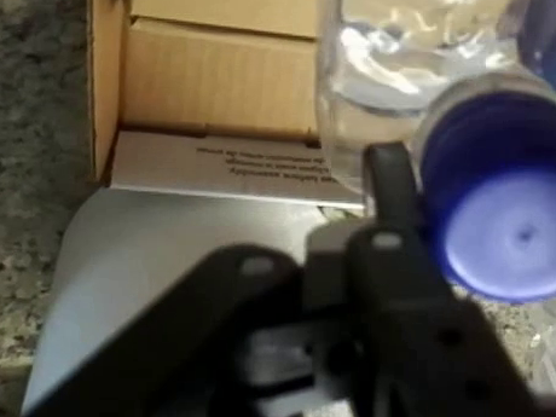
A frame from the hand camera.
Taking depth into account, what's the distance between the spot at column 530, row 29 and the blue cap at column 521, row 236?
2.3 inches

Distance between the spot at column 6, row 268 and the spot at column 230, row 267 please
13.0 inches

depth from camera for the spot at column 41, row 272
16.9 inches

